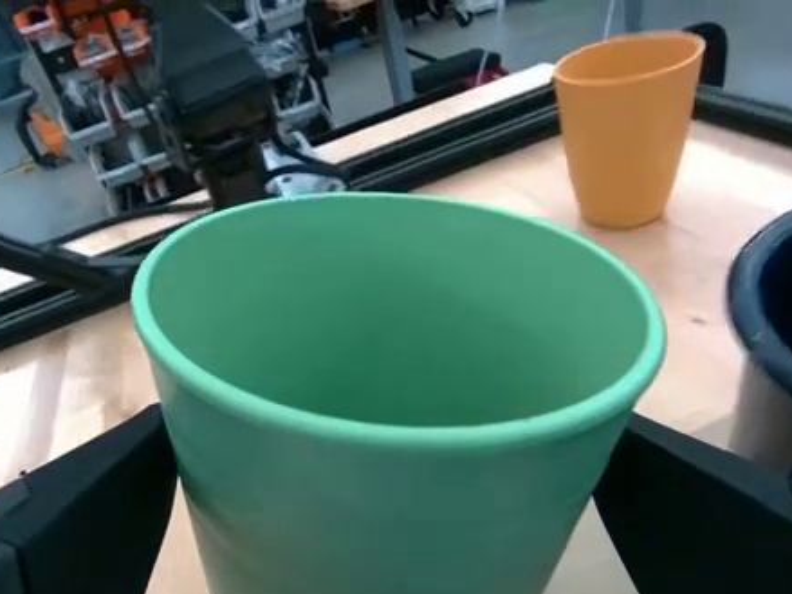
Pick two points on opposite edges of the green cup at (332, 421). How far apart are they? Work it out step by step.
Actual span ≈ 6.1 cm
Edges: (166, 421), (625, 421)
Span in the image = 625 - 166 = 459 px
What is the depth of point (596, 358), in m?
0.105
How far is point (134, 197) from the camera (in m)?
2.067
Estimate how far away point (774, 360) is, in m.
0.110
